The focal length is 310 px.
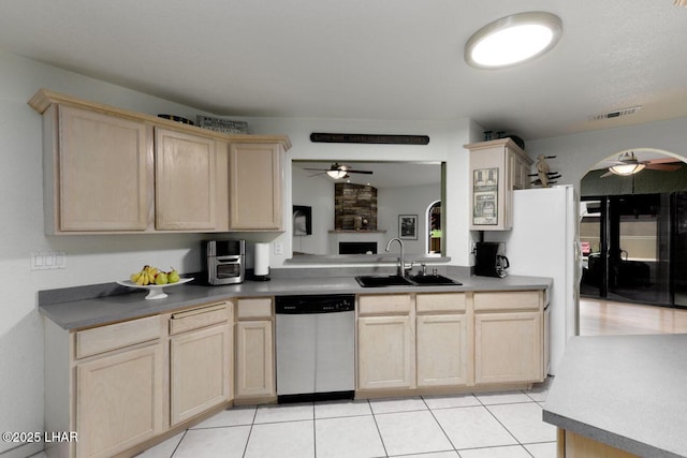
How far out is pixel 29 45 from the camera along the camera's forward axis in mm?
1810

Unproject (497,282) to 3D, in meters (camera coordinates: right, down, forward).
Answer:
(1.29, 0.45, 2.60)

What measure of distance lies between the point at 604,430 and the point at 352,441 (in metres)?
1.65

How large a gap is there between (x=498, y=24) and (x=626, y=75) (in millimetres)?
1329

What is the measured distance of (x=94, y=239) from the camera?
7.11 feet

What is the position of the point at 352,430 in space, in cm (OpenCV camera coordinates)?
(6, 134, 207)

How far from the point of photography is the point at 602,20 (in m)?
1.62

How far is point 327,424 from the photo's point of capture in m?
2.14

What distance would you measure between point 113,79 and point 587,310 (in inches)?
267

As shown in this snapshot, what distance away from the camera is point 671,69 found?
6.93 ft

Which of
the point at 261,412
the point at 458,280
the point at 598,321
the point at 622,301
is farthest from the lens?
the point at 622,301

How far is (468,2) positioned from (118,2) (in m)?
1.69

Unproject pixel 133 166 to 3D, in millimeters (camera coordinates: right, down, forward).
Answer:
(-1402, -416, 2076)

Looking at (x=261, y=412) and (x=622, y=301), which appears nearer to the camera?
(x=261, y=412)

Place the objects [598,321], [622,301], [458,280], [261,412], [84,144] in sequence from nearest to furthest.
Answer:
[84,144]
[261,412]
[458,280]
[598,321]
[622,301]

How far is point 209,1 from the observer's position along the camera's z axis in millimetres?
1493

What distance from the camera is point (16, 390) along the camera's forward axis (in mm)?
1869

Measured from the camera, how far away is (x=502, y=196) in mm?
2846

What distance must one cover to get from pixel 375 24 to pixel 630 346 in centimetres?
184

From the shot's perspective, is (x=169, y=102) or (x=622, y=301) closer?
(x=169, y=102)

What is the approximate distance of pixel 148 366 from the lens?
188 cm

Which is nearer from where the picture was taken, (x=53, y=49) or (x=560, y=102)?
(x=53, y=49)

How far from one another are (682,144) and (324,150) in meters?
3.44
